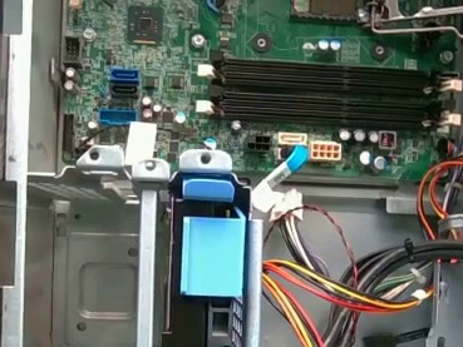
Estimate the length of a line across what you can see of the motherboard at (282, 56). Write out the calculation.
Actual size ≈ 24.1 cm
Endpoints: (63, 56), (454, 56)
Apparent size = 454 - 63 = 391 px
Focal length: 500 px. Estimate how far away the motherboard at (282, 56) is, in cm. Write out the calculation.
Distance from the camera = focal length · actual size / apparent size = 500 · 24.1 / 391 = 30.8 cm
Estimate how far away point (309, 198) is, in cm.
31.8
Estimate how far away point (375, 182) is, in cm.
31.7
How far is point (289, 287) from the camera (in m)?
0.32
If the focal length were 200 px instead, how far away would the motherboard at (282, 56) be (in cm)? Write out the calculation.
Distance from the camera = focal length · actual size / apparent size = 200 · 24.1 / 391 = 12.3 cm
